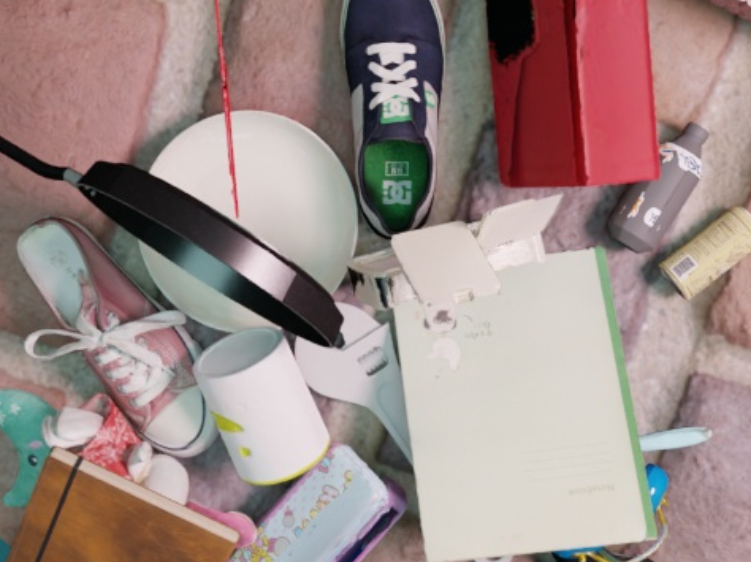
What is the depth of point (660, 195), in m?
1.16
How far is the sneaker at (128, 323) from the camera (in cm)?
120.4
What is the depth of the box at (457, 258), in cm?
111.3
